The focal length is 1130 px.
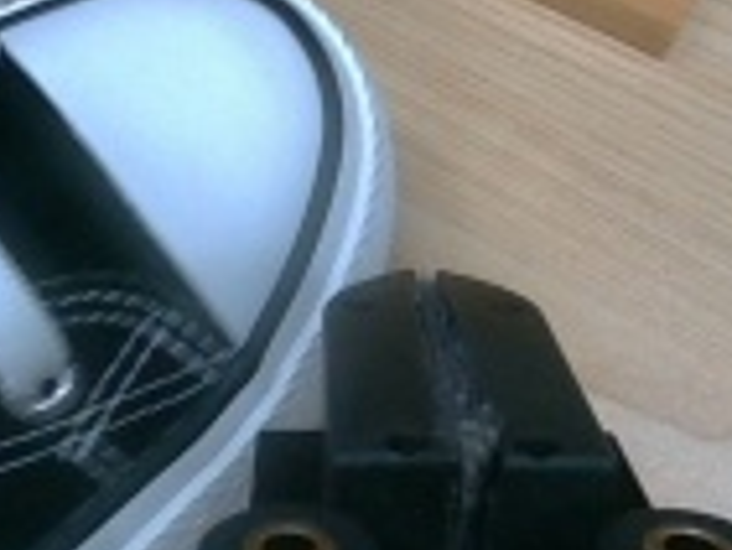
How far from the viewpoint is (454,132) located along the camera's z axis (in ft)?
0.73

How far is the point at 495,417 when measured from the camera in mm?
85

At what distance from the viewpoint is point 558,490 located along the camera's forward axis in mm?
80

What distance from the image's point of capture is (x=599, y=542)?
2.95 inches

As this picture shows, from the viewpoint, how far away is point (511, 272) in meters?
0.21

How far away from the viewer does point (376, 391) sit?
8.9 centimetres

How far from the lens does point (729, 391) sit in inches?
7.96

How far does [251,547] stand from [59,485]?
0.06 meters

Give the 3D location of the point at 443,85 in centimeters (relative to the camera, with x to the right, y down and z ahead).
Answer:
(1.5, -3.7, 22.6)

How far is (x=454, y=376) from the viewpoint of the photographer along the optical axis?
3.64 inches

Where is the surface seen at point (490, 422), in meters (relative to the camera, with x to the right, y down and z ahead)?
(0.009, 0.011, 0.085)

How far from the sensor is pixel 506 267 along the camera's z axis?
0.21 meters

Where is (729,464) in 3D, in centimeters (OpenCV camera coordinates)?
(6.2, 3.3, 19.6)
